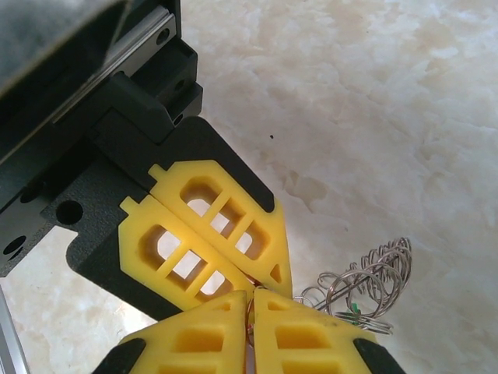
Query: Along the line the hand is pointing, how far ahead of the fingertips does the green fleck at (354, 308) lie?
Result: 0.096m
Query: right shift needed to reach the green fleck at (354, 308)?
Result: yes
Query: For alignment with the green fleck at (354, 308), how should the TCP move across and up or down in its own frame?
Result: right by 0.078m, down by 0.105m
